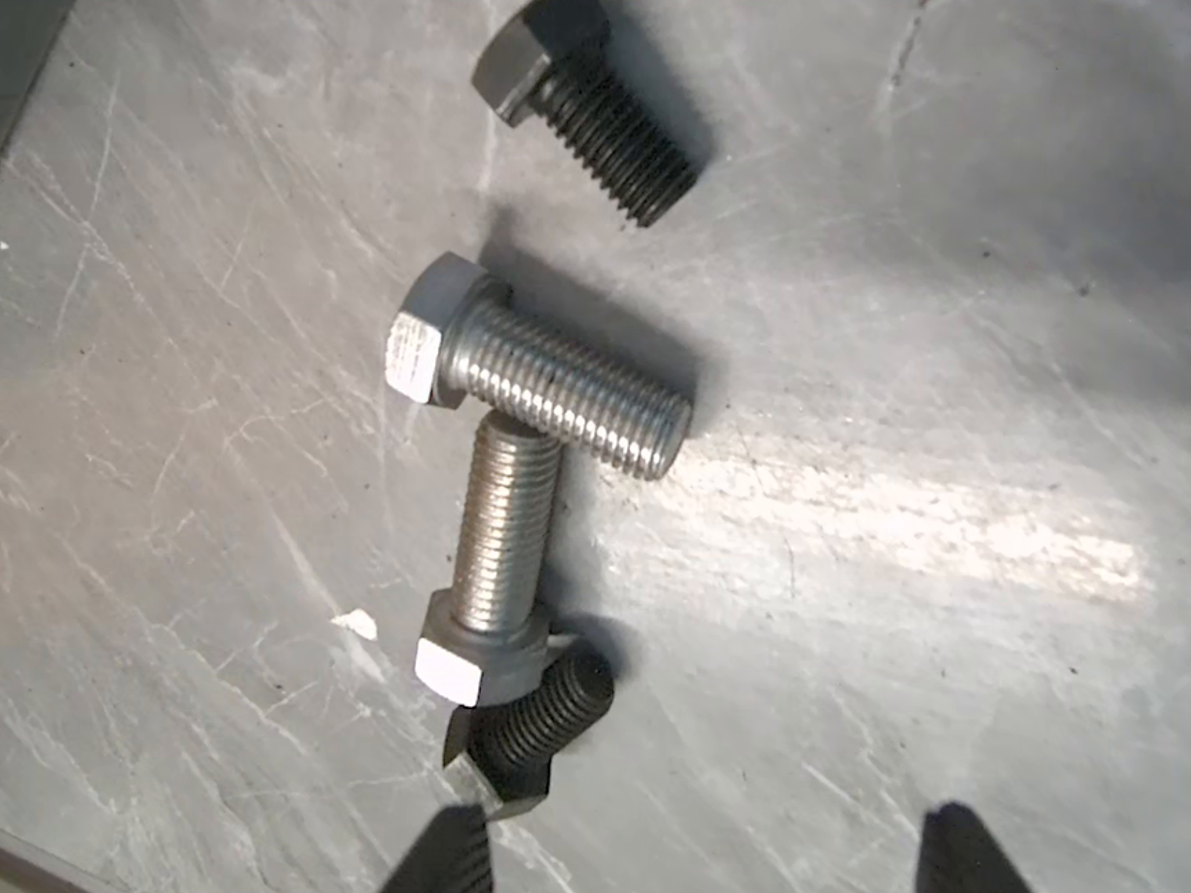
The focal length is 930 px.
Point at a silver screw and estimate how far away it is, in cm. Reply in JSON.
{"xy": [470, 344], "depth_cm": 15.6}
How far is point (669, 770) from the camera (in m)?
0.19
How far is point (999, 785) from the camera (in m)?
0.16
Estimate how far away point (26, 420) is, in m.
0.25
